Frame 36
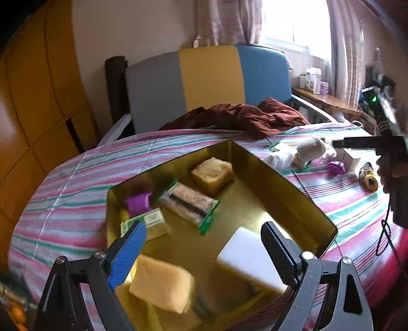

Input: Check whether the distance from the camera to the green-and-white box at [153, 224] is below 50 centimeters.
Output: yes
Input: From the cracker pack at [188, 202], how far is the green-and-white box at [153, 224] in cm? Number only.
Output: 6.9
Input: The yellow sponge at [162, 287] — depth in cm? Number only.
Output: 13.9
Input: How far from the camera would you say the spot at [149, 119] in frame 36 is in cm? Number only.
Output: 93.8
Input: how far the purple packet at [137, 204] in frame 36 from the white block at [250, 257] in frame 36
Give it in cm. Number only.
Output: 19.9
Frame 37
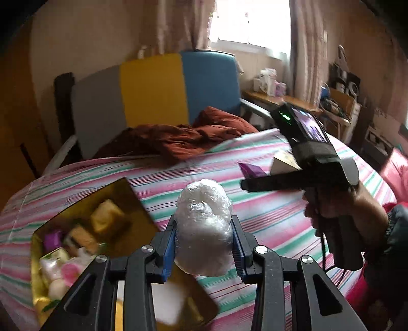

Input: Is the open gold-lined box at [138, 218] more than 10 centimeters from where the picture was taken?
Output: yes
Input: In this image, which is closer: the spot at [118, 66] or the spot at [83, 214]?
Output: spot at [83, 214]
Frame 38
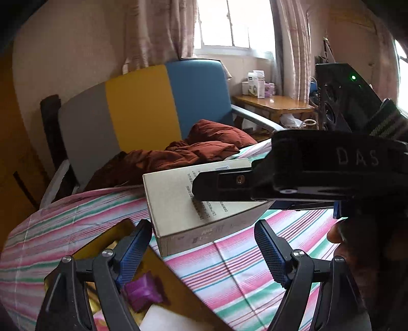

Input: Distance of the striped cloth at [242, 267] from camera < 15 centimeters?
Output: no
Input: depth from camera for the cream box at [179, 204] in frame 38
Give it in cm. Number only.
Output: 10.5
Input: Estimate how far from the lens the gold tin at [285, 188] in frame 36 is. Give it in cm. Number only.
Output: 22.5
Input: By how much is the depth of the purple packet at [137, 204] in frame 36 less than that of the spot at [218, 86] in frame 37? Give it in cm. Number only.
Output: 62.3
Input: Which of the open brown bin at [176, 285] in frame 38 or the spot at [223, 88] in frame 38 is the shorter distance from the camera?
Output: open brown bin at [176, 285] in frame 38
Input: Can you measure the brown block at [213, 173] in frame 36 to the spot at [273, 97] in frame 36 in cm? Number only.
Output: 92.8
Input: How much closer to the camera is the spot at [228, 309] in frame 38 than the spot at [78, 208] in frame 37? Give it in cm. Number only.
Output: 6.9
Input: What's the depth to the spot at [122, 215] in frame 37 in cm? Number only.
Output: 24.1
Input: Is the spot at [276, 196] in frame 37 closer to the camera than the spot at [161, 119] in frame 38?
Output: yes
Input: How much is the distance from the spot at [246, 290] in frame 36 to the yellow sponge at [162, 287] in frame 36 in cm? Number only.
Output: 10.6
